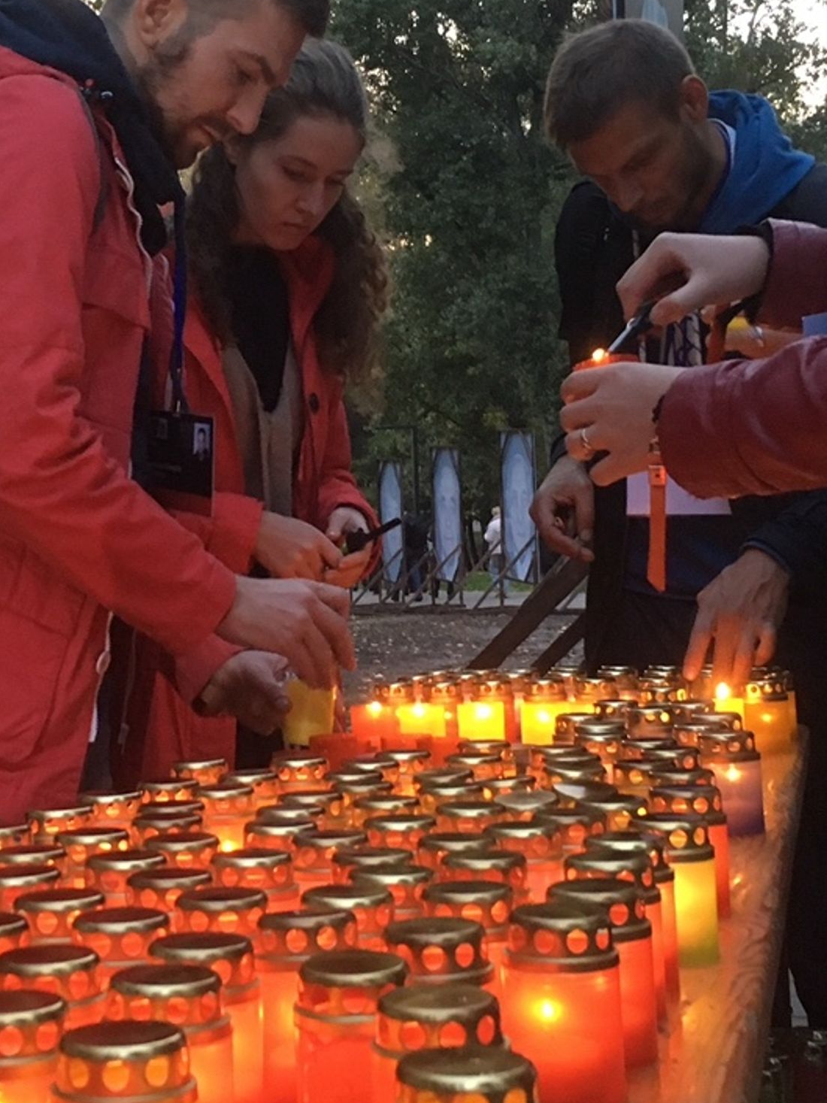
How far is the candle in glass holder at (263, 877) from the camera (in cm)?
143.9
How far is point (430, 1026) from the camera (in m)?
0.981
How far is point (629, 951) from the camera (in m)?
1.245
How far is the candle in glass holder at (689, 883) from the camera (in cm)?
155.1
